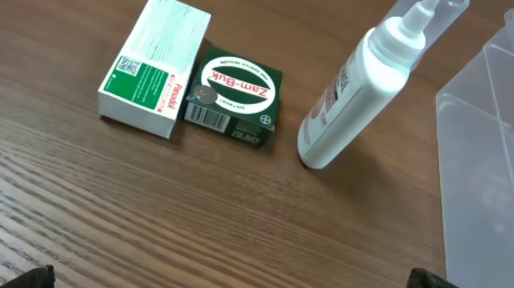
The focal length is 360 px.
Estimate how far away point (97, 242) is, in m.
0.20
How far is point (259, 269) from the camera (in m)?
0.22
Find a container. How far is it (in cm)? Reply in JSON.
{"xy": [513, 102], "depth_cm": 25.7}
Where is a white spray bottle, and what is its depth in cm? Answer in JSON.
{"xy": [377, 69], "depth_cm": 20.2}
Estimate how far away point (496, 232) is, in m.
0.23
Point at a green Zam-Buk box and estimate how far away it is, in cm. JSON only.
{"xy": [235, 93], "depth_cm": 25.9}
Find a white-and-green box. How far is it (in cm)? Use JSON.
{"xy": [143, 87], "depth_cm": 23.6}
